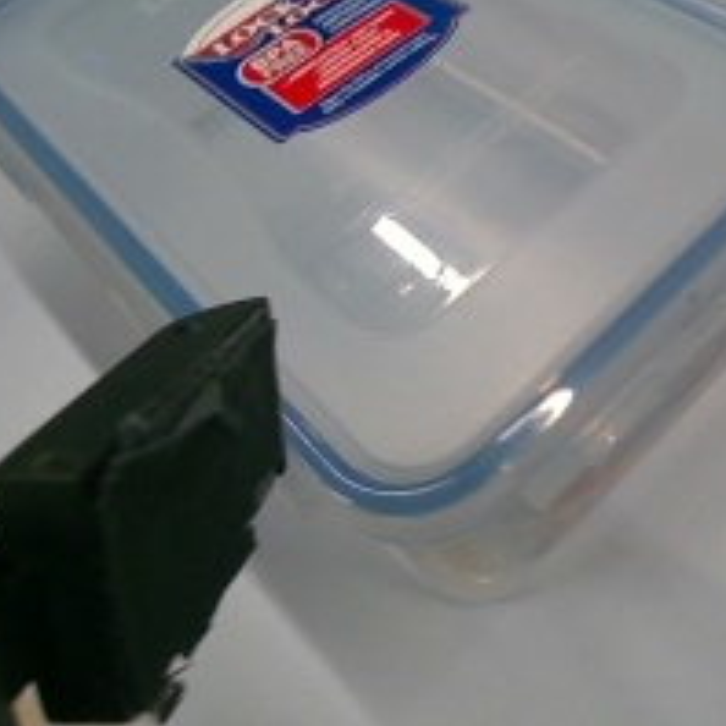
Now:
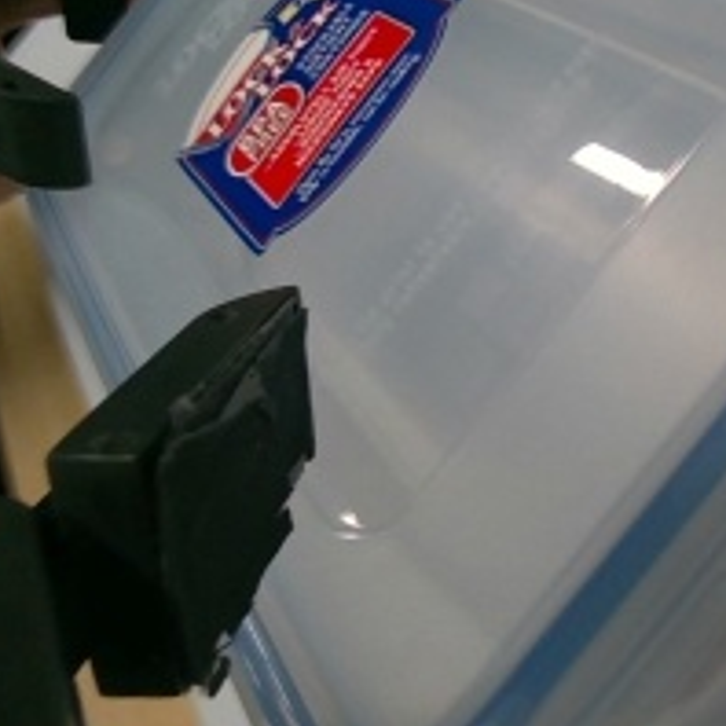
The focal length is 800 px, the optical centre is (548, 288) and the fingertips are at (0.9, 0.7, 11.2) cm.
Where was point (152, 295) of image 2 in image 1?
[128, 163]
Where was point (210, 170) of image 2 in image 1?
[218, 77]
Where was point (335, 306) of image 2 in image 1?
[366, 186]
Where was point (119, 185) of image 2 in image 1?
[80, 72]
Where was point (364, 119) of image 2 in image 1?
[385, 68]
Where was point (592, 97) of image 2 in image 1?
[566, 97]
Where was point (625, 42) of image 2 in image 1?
[593, 66]
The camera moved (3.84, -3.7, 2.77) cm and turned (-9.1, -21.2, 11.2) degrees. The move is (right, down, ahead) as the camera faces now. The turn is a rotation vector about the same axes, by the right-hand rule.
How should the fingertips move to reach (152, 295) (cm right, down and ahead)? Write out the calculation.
In image 1: (128, 163)
Lens distortion: small
Without the rotation = (128, 163) rotated by (9.1, 21.2, -11.2) degrees = (423, 101)
Shift in x = 423 - 152 = 271 px
Pixels from centre = 423 - 548 = -125 px
Depth = (focal length × move right - pixels from centre × move ahead) / shift = (800 × 3.84 - (-125) × 2.77) / 271 = (3072 - (-346.25)) / 271 = 3418.25 / 271 = 12.6 cm
Right of the camera = (x - centre x) × depth / focal length = (152 - 548) × 12.6 / 800 = -6.2 cm
Down from the camera = (y - centre y) × depth / focal length = (295 - 288) × 12.6 / 800 = 0.1 cm
Offset = (right, down, depth) - fingertips = (-6.2, 0.1, 12.6) - (0.9, 0.7, 11.2) = (-7.1, -0.6, 1.4) cm
Between the fingers? no
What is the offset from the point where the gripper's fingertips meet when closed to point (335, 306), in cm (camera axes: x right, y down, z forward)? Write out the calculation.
In image 1: (366, 186)
Lens distortion: small
Without the rotation = (366, 186) rotated by (9.1, 21.2, -11.2) degrees = (634, 65)
Shift in x = 634 - 335 = 299 px
Pixels from centre = 634 - 548 = 86 px
Depth = (focal length × move right - pixels from centre × move ahead) / shift = (800 × 3.84 - 86 × 2.77) / 299 = (3072 - 238.22) / 299 = 2833.78 / 299 = 9.5 cm
Right of the camera = (x - centre x) × depth / focal length = (335 - 548) × 9.5 / 800 = -2.5 cm
Down from the camera = (y - centre y) × depth / focal length = (306 - 288) × 9.5 / 800 = 0.2 cm
Offset = (right, down, depth) - fingertips = (-2.5, 0.2, 9.5) - (0.9, 0.7, 11.2) = (-3.4, -0.5, -1.7) cm
Between the fingers? maybe
